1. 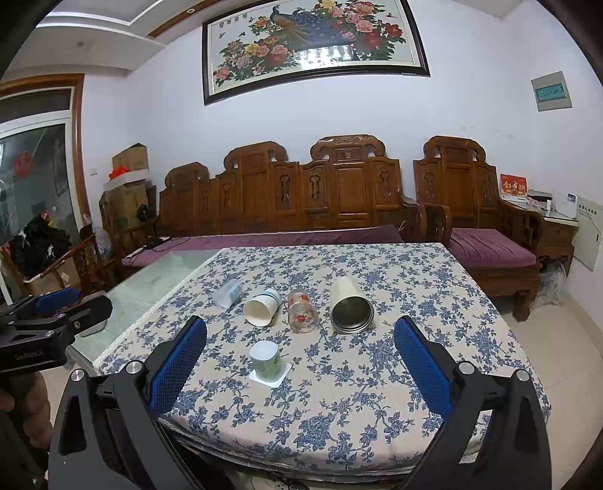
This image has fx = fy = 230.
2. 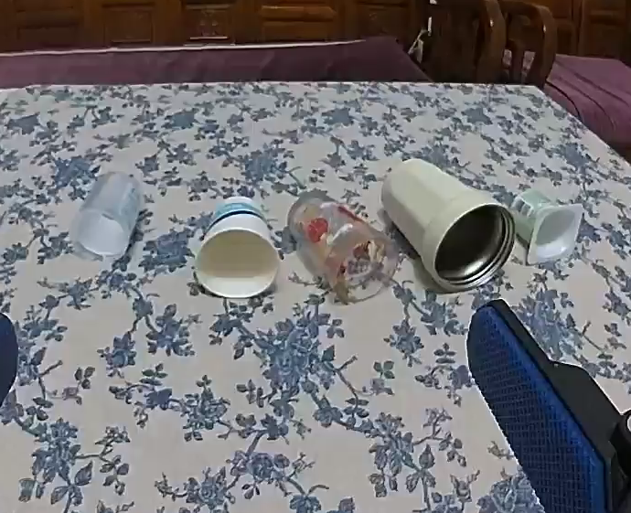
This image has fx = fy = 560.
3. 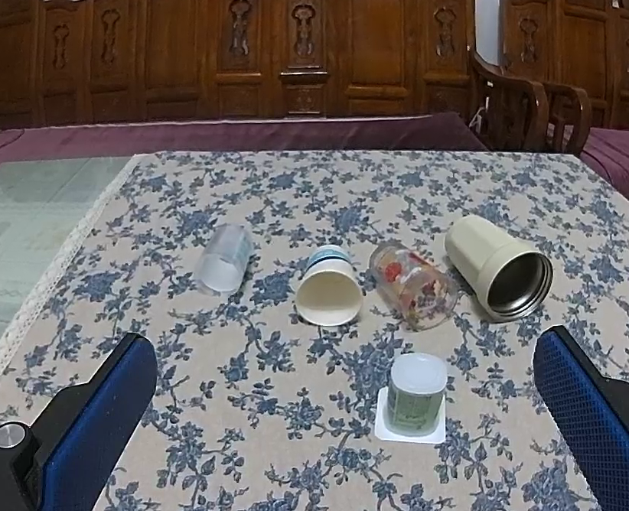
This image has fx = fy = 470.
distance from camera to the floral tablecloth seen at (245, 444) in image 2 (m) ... 0.4
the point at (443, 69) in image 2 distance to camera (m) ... 1.3
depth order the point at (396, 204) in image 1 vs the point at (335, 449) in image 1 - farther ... point at (396, 204) in image 1
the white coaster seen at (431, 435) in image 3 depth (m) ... 0.4
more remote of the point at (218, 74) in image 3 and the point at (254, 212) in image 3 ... point at (218, 74) in image 3
